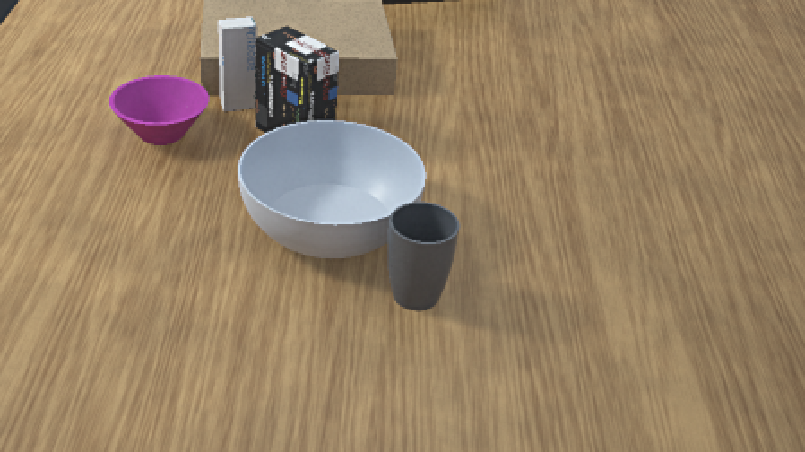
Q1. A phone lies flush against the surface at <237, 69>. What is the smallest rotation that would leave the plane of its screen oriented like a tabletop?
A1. Roughly 90°

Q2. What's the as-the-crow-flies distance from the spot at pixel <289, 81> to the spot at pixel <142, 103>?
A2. Roughly 14.0 centimeters

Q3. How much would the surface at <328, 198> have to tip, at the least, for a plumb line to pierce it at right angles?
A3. Roughly 0°

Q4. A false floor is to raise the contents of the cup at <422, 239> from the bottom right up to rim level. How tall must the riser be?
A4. Roughly 6.0 centimeters

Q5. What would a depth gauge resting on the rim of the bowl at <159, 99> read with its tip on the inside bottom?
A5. Roughly 3.2 centimeters

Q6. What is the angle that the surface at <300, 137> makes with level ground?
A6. Roughly 82°

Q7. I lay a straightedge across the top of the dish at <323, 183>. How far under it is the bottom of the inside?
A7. Roughly 4.6 centimeters

